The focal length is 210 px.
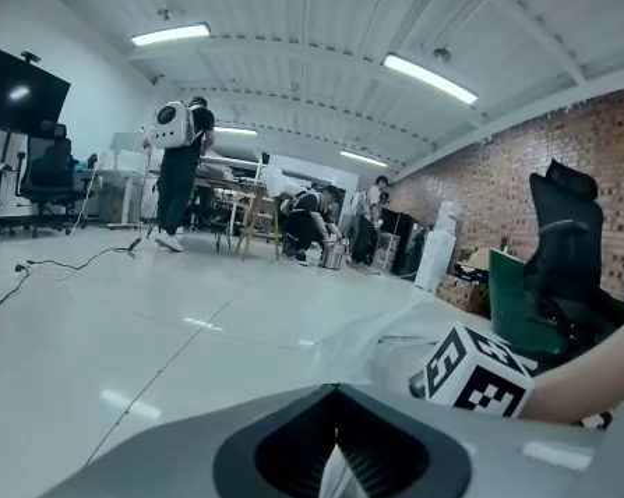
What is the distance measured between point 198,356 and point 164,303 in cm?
39.7

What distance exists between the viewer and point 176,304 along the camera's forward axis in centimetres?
76.7

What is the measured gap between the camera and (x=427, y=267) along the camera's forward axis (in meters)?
2.662

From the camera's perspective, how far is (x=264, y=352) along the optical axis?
58.0 centimetres

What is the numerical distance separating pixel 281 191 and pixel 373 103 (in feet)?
9.614

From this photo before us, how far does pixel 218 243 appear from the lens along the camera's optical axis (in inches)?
87.81

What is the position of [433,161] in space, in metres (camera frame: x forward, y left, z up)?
(3.903, -2.451, 1.921)

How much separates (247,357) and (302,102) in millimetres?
4711

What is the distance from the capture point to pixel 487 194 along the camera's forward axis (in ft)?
7.383

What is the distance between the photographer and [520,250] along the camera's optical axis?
1.604 m

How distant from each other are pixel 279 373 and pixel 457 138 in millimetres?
4605

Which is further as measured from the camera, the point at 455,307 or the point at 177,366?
the point at 455,307

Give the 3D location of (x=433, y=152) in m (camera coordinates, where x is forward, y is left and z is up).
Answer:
(3.986, -2.512, 2.158)

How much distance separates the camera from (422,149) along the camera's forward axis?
13.569 feet

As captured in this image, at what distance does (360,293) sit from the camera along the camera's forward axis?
1644mm

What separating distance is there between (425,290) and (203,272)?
2.652 metres

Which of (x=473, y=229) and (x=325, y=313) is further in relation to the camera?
(x=473, y=229)

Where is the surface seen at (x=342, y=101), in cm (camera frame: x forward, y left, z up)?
(361.5, -50.1, 278.5)

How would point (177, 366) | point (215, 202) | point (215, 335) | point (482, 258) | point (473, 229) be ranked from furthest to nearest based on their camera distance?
point (215, 202) → point (473, 229) → point (482, 258) → point (215, 335) → point (177, 366)

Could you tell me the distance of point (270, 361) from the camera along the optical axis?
535 mm

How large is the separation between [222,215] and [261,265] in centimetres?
313.2

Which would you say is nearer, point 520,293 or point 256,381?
point 256,381

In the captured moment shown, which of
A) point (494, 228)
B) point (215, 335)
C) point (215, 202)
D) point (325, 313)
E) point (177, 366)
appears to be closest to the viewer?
point (177, 366)
